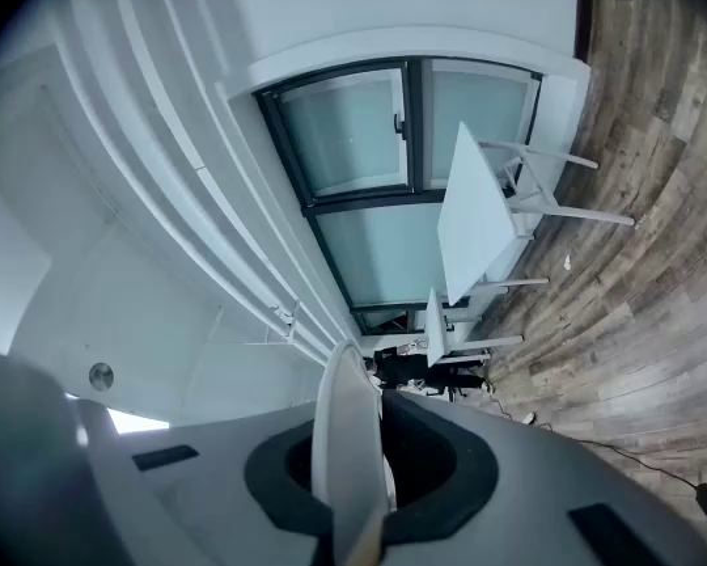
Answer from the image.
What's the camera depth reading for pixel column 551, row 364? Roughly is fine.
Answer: 88 cm
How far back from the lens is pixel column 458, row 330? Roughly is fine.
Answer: 303 cm
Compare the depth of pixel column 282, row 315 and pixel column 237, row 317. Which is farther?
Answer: Pixel column 237, row 317
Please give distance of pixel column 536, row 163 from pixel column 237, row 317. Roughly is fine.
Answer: 300 cm
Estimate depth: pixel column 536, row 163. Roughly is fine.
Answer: 52 cm
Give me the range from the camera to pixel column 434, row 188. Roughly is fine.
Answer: 132 cm
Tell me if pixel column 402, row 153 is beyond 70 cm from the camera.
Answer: Yes
